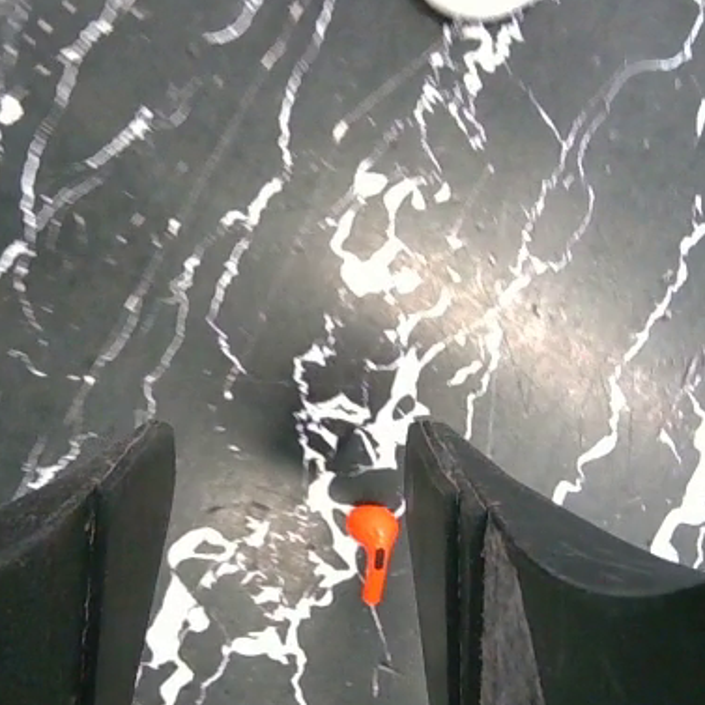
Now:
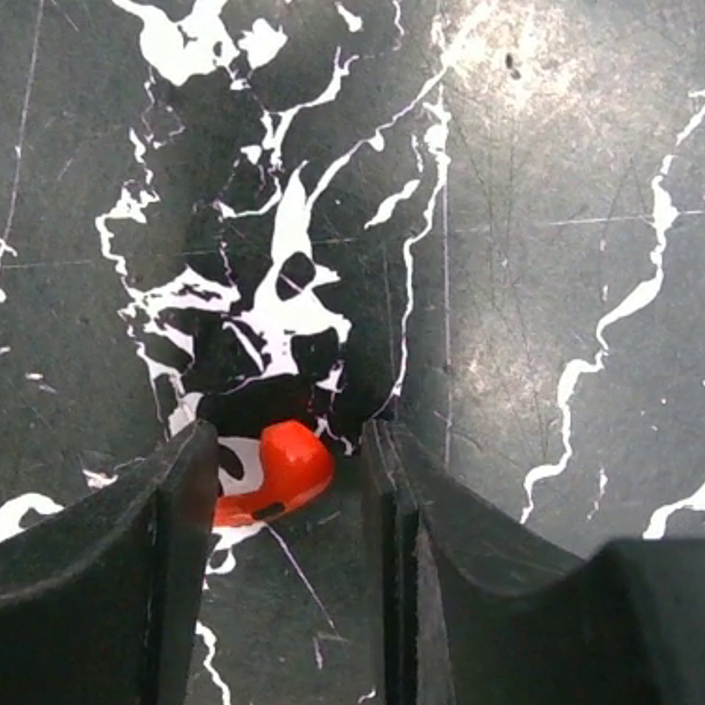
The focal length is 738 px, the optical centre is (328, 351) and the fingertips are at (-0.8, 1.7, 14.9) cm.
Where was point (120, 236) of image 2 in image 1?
[307, 371]
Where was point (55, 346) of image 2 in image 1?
[252, 431]
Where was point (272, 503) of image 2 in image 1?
[363, 556]
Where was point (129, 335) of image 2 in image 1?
[298, 430]
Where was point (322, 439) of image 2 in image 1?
[399, 519]
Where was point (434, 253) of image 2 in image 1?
[485, 405]
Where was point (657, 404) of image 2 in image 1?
[614, 518]
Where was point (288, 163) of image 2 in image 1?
[410, 344]
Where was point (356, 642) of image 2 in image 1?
[404, 676]
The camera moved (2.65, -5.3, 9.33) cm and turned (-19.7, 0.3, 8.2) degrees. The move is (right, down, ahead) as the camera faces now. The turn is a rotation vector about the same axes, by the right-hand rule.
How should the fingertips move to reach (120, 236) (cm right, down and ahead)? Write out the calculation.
Match in image 1: (307, 371)
Lens distortion: small
Corrected for the turn = (307, 371) rotated by (19.7, -0.3, -8.2) degrees = (286, 113)
Parallax in x = 286 − 120 = 166 px
Pixels from centre = 286 − 328 = -42 px
Depth = (focal length × move right − pixels from centre × move ahead) / parallax = (738 × 2.65 − (-42) × 9.33) / 166 = (1955.7 − (-391.86)) / 166 = 2347.56 / 166 = 14.1 cm
Right of the camera = (x − centre x) × depth / focal length = (120 − 328) × 14.1 / 738 = -4.0 cm
Down from the camera = (y − centre y) × depth / focal length = (236 − 351) × 14.1 / 738 = -2.2 cm
From the fingertips = (right, down, depth) − fingertips = (-4.0, -2.2, 14.1) − (-0.8, 1.7, 14.9) = (-3.2, -3.9, -0.8) cm
Would closing now pinch that exact spot? no
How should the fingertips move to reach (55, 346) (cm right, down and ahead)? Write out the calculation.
Match in image 1: (252, 431)
Lens distortion: small
Corrected for the turn = (252, 431) rotated by (19.7, -0.3, -8.2) degrees = (240, 185)
Parallax in x = 240 − 55 = 185 px
Pixels from centre = 240 − 328 = -88 px
Depth = (focal length × move right − pixels from centre × move ahead) / parallax = (738 × 2.65 − (-88) × 9.33) / 185 = (1955.7 − (-821.04)) / 185 = 2776.74 / 185 = 15.0 cm
Right of the camera = (x − centre x) × depth / focal length = (55 − 328) × 15.0 / 738 = -5.5 cm
Down from the camera = (y − centre y) × depth / focal length = (346 − 351) × 15.0 / 738 = -0.1 cm
From the fingertips = (right, down, depth) − fingertips = (-5.5, -0.1, 15.0) − (-0.8, 1.7, 14.9) = (-4.7, -1.8, 0.1) cm
Would closing now pinch that exact spot? maybe
